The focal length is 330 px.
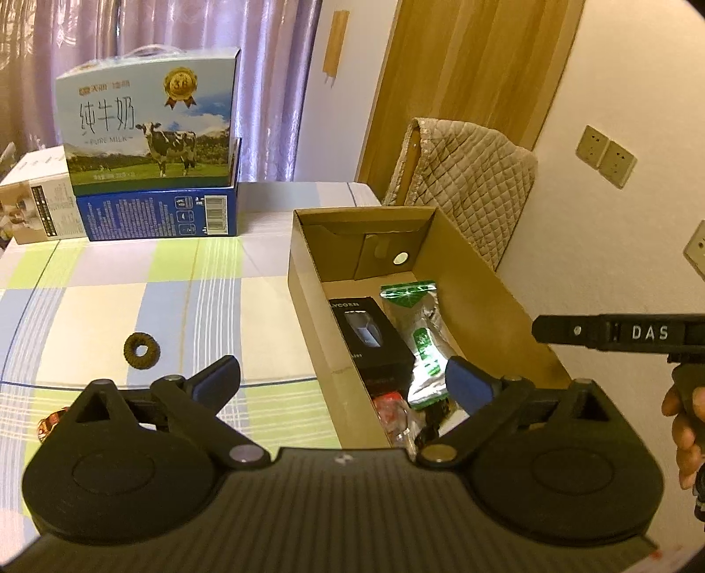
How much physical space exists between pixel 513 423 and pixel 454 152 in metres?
0.715

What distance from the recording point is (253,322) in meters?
0.413

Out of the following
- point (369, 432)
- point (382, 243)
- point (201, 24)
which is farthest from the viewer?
point (201, 24)

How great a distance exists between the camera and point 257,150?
4.581 feet

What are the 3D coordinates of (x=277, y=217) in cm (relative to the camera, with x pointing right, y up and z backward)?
(-12.1, 11.3, -58.5)

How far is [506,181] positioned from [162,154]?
776 mm

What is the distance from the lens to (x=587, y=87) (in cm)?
55.1

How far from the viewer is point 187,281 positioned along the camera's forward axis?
438 mm

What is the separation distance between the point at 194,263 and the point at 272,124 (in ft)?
3.555

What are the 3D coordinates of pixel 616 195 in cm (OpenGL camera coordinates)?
(63.0, 19.3, -54.7)

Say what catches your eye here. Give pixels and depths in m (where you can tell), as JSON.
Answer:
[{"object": "brown ring", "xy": [142, 349]}, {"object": "quilted cover", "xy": [467, 186], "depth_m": 0.736}, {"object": "open cardboard box", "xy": [308, 318]}, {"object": "black product box", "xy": [367, 335], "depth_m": 0.348}]

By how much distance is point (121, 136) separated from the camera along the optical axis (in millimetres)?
352

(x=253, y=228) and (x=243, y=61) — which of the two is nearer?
(x=253, y=228)

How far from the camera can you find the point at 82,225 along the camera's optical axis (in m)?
0.431

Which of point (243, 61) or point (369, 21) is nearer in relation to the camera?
point (369, 21)

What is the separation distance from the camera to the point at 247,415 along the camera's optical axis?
32.4cm

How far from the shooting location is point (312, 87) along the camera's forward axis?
43.85 inches

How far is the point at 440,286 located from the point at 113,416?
18.01 inches
